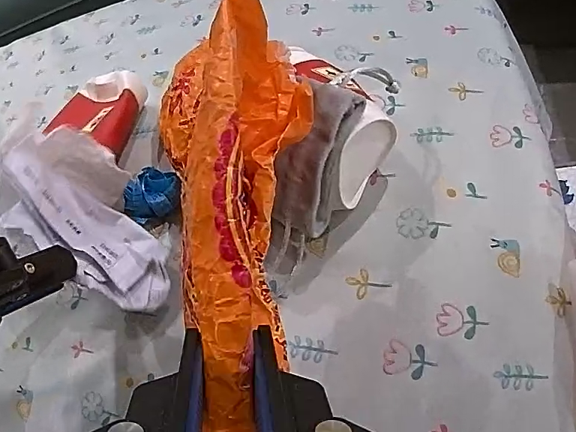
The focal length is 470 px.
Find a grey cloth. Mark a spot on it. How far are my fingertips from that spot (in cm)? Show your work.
Where the fingertips would meet: at (232, 358), depth ≈ 12.9 cm
Grey cloth: at (307, 163), depth ≈ 19.9 cm
Forward = object depth − fingertip depth = 19.9 − 12.9 = 7.0 cm
Right of the fingertips ≈ 3.3 cm
Down from the fingertips ≈ -6.5 cm
Straight-line distance = √(forward² + right² + down²) = √(7.0² + 3.3² + (-6.5)²) = 10.1 cm
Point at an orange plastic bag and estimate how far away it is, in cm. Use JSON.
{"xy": [211, 150], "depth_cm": 13.8}
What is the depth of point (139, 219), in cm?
26.7
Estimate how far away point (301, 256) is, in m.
0.230
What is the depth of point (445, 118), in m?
0.238
